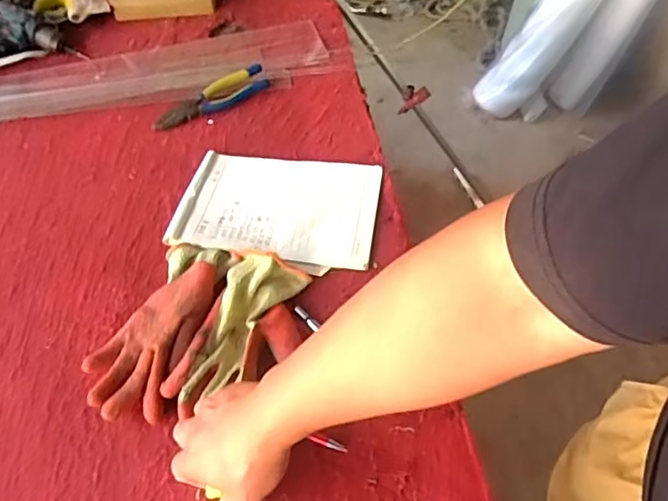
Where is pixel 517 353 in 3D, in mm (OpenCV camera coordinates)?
(105, 59, 321)

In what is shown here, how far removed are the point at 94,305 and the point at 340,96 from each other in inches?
19.31

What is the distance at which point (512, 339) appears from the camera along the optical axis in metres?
0.316

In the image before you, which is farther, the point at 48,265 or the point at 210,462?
the point at 48,265

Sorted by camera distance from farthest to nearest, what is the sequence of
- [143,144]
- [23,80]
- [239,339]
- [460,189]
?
[460,189]
[23,80]
[143,144]
[239,339]

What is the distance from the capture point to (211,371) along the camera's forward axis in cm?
60.9

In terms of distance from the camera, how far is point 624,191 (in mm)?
236

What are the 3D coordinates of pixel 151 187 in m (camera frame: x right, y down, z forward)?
(-0.263, -0.091, 0.810)

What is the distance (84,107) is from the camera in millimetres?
934

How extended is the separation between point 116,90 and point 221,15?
0.269 metres

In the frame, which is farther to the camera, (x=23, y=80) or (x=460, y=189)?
(x=460, y=189)

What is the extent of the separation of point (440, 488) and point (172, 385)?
0.963ft

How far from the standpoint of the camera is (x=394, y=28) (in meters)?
2.609

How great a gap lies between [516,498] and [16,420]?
43.29 inches

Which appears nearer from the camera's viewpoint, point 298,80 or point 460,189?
point 298,80

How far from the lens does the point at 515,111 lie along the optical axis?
217.8 cm

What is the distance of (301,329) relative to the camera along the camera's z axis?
64.8cm

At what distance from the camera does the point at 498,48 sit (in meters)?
2.340

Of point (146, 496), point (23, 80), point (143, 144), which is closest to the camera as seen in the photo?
point (146, 496)

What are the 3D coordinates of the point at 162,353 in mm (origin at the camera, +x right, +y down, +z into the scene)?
(-186, 112, 608)

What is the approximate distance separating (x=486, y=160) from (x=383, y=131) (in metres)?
0.406

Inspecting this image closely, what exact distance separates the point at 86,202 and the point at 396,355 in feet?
2.050

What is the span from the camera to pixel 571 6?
196.6 cm
